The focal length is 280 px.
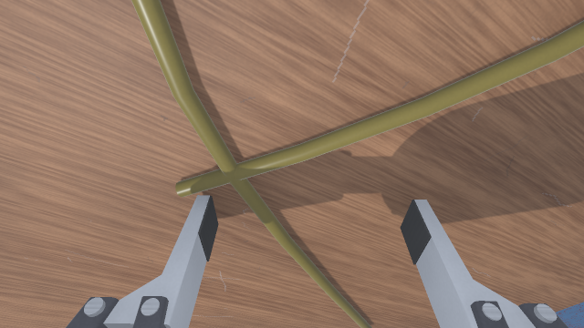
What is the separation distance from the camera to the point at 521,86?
0.087 metres

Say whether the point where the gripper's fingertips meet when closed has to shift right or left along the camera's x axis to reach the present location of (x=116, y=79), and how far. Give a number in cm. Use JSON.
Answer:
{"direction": "left", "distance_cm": 6.0}

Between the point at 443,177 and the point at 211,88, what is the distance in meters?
0.095

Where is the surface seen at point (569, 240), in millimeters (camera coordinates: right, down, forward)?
(147, 40, 145)

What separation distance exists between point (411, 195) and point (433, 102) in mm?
48

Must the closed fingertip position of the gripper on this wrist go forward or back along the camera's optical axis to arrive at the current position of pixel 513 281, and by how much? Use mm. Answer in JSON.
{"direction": "forward", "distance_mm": 58}

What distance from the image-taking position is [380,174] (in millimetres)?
110

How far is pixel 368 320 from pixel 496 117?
175 mm

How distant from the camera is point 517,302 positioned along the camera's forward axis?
19.6 cm

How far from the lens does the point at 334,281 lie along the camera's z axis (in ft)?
0.543

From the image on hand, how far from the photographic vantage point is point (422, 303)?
7.52 inches

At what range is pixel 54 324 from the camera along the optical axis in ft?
0.631

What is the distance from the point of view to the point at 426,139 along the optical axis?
3.91 inches

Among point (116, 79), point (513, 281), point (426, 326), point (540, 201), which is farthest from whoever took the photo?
point (426, 326)

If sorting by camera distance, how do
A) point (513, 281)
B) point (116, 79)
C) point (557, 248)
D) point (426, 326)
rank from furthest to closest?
point (426, 326) → point (513, 281) → point (557, 248) → point (116, 79)

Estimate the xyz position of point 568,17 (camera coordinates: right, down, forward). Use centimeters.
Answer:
(7.5, -4.0, 7.4)

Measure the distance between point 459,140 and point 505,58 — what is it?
3.0 centimetres

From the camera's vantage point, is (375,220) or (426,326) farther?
(426,326)

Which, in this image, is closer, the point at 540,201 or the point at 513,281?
the point at 540,201

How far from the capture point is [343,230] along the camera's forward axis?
13.3 centimetres

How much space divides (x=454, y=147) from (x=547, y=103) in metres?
0.030

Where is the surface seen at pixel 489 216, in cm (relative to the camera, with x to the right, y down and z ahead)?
(9.3, 2.5, 13.0)

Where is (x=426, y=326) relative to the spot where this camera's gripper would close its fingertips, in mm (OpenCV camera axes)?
(99, 109, 103)

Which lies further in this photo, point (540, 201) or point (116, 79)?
point (540, 201)

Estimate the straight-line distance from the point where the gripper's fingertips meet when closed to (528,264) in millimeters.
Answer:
143

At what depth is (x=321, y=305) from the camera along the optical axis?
187 mm
